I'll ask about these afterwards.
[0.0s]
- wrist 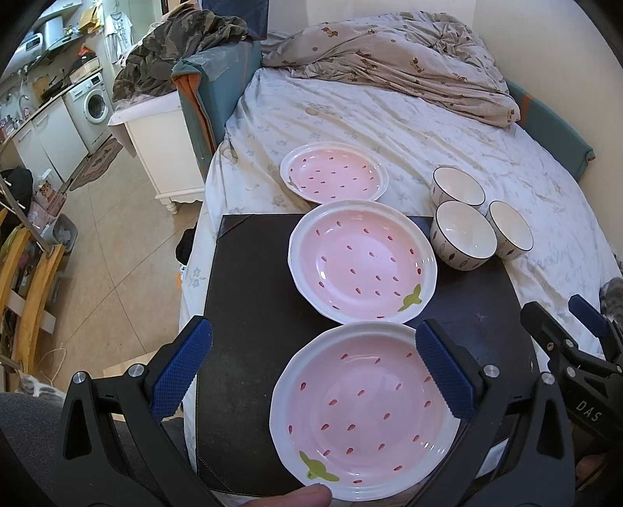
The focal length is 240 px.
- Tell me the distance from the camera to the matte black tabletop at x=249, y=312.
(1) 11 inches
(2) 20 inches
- (1) 11 inches
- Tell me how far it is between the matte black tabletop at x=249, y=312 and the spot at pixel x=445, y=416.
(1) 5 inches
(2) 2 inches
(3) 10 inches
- (3) 10 inches
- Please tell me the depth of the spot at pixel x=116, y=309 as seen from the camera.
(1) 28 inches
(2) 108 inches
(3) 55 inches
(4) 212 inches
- (1) 28 inches
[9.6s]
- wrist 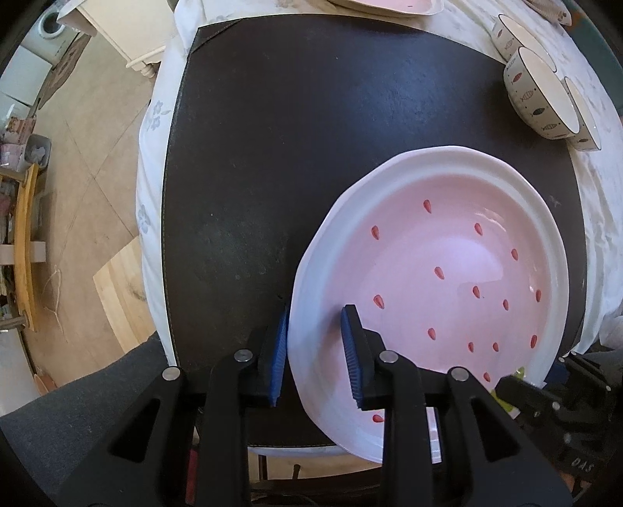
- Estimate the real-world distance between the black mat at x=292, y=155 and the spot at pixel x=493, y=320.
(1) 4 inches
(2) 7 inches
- (2) 7 inches
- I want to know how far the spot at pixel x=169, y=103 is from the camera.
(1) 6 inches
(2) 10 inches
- (1) 6 inches
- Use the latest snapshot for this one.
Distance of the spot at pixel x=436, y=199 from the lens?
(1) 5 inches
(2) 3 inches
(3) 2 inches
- (1) 5 inches
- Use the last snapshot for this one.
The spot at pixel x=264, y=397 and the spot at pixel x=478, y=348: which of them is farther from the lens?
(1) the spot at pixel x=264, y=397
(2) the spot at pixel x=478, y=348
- (2) the spot at pixel x=478, y=348
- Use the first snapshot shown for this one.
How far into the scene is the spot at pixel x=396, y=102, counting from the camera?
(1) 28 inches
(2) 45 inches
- (1) 28 inches
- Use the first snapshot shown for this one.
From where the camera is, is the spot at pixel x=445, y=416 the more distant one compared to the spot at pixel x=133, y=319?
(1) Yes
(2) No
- (2) No
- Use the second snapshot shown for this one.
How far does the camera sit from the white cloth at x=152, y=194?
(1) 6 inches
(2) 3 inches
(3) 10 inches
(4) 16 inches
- (1) 6 inches
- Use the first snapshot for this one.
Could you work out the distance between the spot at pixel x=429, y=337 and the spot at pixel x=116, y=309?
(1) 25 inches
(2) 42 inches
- (2) 42 inches
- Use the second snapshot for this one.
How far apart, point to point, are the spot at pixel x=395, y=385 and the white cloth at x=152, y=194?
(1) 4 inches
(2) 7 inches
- (2) 7 inches
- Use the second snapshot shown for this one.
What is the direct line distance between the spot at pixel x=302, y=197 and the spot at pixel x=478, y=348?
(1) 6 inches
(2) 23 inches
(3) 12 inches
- (1) 6 inches
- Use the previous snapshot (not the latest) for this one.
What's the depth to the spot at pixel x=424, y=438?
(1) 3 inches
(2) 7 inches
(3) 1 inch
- (2) 7 inches
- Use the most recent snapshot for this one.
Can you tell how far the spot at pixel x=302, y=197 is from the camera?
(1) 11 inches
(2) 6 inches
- (2) 6 inches
